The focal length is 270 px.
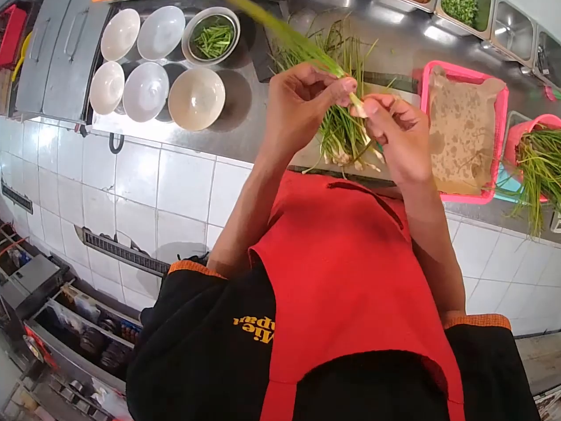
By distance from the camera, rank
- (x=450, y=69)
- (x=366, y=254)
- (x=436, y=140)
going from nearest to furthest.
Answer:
(x=366, y=254)
(x=450, y=69)
(x=436, y=140)

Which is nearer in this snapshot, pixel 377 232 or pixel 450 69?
pixel 377 232

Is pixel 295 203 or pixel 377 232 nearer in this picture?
pixel 377 232

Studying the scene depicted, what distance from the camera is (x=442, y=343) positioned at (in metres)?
0.232

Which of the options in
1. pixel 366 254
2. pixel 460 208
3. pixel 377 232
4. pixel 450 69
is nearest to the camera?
pixel 366 254

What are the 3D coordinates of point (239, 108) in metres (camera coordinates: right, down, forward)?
(-0.114, -0.260, 0.667)

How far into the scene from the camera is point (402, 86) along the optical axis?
0.566m

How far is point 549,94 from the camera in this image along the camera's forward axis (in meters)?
0.470

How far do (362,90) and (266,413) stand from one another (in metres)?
0.622

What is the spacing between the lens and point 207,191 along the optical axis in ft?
5.507

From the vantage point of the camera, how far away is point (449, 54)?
0.537m

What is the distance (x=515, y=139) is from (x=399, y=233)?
1.588 feet

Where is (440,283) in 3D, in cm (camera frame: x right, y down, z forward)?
(23.7, 11.4, 34.8)

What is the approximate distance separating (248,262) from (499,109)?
706 mm

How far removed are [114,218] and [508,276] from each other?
322.8 cm

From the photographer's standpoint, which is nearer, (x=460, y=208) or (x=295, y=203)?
(x=295, y=203)

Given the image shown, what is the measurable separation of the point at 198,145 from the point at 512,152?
0.829 meters

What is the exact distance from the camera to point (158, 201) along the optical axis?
1.750 metres

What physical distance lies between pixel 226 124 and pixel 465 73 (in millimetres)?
621

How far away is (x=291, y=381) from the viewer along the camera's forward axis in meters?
0.186

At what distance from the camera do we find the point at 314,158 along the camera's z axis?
62.0 centimetres

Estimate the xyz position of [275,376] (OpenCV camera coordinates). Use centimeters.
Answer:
(-1.0, 13.3, 19.1)

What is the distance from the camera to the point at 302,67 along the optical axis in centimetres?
29.0
